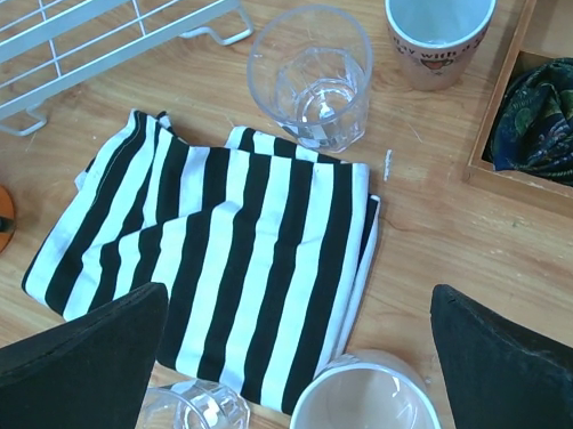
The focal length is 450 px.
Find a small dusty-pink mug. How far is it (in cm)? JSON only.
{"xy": [440, 7], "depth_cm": 32.5}
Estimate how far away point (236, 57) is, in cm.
39.9
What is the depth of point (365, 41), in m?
0.283
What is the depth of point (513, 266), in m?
0.333
